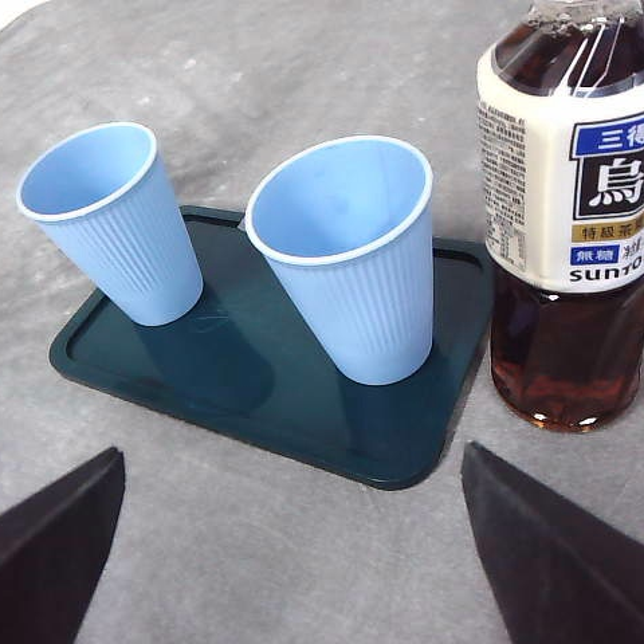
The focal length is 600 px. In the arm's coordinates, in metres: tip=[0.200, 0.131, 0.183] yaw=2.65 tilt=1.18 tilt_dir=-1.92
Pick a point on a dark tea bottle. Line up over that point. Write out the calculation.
Dark tea bottle: pixel (584, 201)
Going straight down, the gripper lands: below the image
Error right in the image ≈ 0.083 m
Error up in the image ≈ 0.089 m
Image right, in the arm's axes = (cos(yaw), sin(yaw)) = (cos(2.65), sin(2.65)) = (-0.882, 0.472)
Image up, in the arm's axes = (-sin(yaw), cos(yaw)) = (-0.472, -0.882)
Move = error right · image right + error up · image up = 0.083 · (-0.882, 0.472) + 0.089 · (-0.472, -0.882) = (-0.115, -0.039) m
Goal = tip + move = (0.200, 0.131) + (-0.115, -0.039) = (0.085, 0.092) m
Length of the move = √((-0.115)² + (-0.039)²) = 0.121 m
Already lined up (within 0.02 m)? 0.121 ≥ 0.02, so no
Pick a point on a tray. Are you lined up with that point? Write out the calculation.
Tray: pixel (256, 389)
Going straight down, the gripper lands: below the image
Error right in the image ≈ -0.071 m
Error up in the image ≈ 0.146 m
Image right, in the arm's axes = (cos(yaw), sin(yaw)) = (cos(2.65), sin(2.65)) = (-0.882, 0.472)
Image up, in the arm's axes = (-sin(yaw), cos(yaw)) = (-0.472, -0.882)
Move = error right · image right + error up · image up = -0.071 · (-0.882, 0.472) + 0.146 · (-0.472, -0.882) = (-0.006, -0.162) m
Goal = tip + move = (0.200, 0.131) + (-0.006, -0.162) = (0.194, -0.031) m
Length of the move = √((-0.006)² + (-0.162)²) = 0.162 m
Lined up (within 0.02 m)? 0.162 ≥ 0.02, so no
